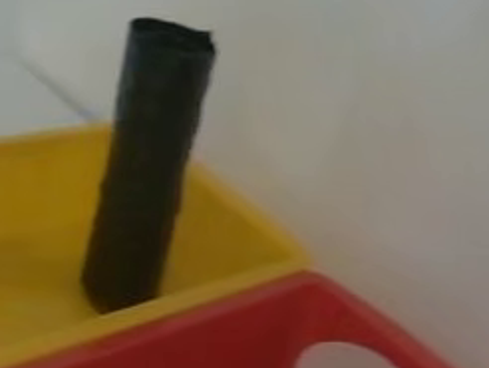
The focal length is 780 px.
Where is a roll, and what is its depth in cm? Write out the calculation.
Pixel: (144, 166)
Endpoints: (109, 162), (183, 176)
Size in the image = √((183 − 109)² + (176 − 162)²) = 75 px
True size ≈ 3.9 cm
Depth = focal length × true size / size in the image = 780 × 3.9 / 75 = 40.6 cm
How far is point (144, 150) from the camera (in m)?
0.391
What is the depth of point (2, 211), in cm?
48.8
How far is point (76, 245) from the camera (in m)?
0.508
